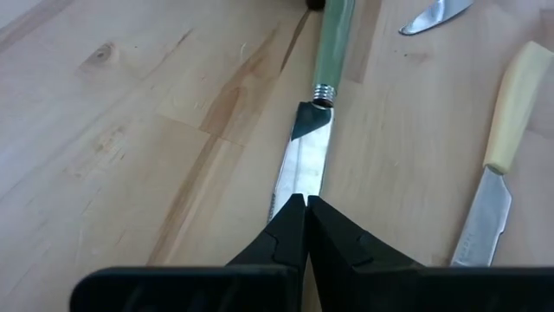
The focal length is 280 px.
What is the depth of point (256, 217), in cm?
8.3
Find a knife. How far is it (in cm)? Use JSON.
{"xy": [303, 165], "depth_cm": 9.5}
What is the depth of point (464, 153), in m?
0.112
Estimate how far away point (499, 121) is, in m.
0.116
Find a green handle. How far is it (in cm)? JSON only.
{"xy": [341, 16], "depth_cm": 11.8}
